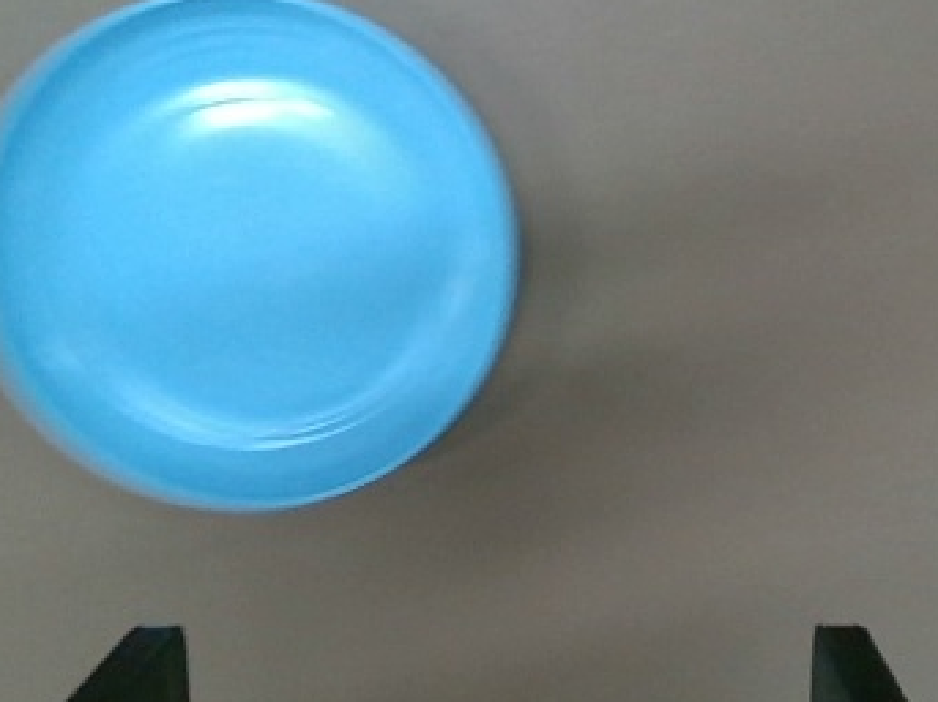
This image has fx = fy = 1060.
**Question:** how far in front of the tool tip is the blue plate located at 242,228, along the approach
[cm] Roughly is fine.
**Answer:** 25

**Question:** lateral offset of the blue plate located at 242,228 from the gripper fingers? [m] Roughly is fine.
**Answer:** left by 0.12

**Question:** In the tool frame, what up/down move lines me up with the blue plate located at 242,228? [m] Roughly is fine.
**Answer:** up by 0.05

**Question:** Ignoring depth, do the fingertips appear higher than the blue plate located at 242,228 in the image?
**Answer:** no

